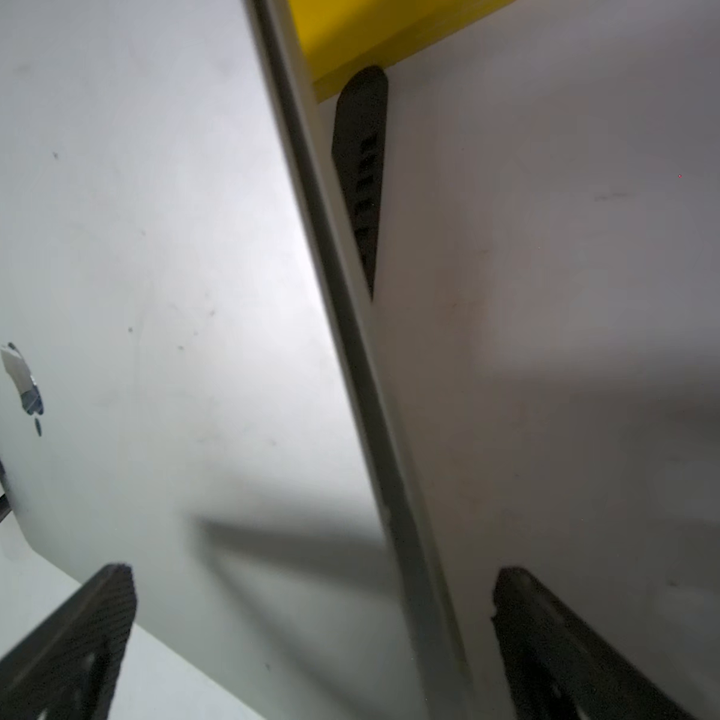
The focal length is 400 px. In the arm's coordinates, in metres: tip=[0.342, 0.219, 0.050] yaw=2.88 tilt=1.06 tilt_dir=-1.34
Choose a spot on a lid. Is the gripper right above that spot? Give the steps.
Lid: at (129, 249)
Where the gripper would land: (400, 579)
Error right in the image ≈ 0.001 m
Error up in the image ≈ 0.057 m
Image right, in the arm's axes = (cos(yaw), sin(yaw)) = (cos(2.88), sin(2.88)) = (-0.966, 0.259)
Image up, in the arm's axes = (-sin(yaw), cos(yaw)) = (-0.259, -0.966)
Move = error right × image right + error up × image up = 0.001 × (-0.966, 0.259) + 0.057 × (-0.259, -0.966) = (-0.016, -0.055) m
New position = tip + move = (0.342, 0.219) + (-0.016, -0.055) = (0.326, 0.164) m
Length of the move = √((-0.016)² + (-0.055)²) = 0.057 m
Lined up (within 0.02 m)? 0.057 ≥ 0.02, so no
